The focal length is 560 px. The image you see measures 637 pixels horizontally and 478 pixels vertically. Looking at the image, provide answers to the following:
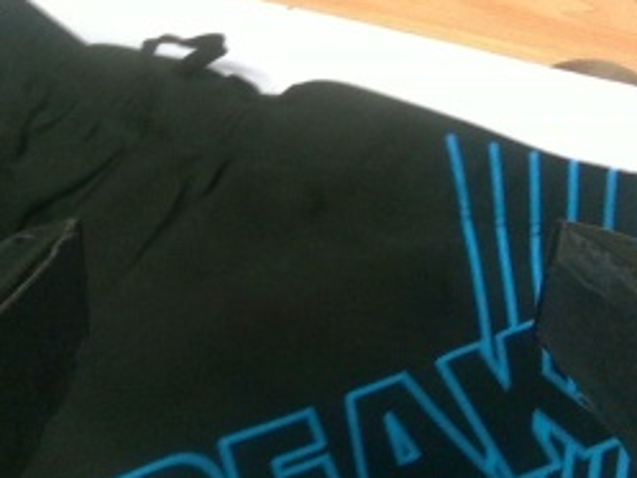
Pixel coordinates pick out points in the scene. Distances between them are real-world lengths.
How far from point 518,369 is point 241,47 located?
0.200m

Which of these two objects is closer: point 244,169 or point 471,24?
point 244,169

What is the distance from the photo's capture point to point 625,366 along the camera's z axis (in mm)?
80

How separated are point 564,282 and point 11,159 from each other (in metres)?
0.228

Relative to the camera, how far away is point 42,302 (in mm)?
73

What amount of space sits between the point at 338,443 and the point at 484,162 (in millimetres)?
103

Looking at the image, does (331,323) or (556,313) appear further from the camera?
(331,323)

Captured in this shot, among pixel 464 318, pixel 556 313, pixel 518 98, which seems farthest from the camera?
pixel 518 98

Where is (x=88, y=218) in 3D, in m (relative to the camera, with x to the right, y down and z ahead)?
(-0.089, -0.008, 0.207)

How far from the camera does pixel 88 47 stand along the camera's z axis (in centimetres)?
26.2

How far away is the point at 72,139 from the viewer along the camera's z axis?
0.234 meters

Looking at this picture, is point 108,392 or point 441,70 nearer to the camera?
point 108,392

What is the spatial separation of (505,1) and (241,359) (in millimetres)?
253

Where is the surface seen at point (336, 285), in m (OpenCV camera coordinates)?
(0.005, 0.015, 0.184)

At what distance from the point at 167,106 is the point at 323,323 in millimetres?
122

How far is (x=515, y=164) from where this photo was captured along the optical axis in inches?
7.57

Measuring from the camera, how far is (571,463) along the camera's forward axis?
0.498 feet

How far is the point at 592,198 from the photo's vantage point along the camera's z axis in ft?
0.622

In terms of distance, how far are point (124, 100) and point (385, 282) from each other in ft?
0.473

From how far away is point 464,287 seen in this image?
181 millimetres

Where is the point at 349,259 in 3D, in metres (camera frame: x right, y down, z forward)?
(0.010, 0.007, 0.188)

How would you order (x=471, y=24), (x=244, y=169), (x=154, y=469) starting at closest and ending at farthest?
1. (x=154, y=469)
2. (x=244, y=169)
3. (x=471, y=24)

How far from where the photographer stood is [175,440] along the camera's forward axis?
15.8cm
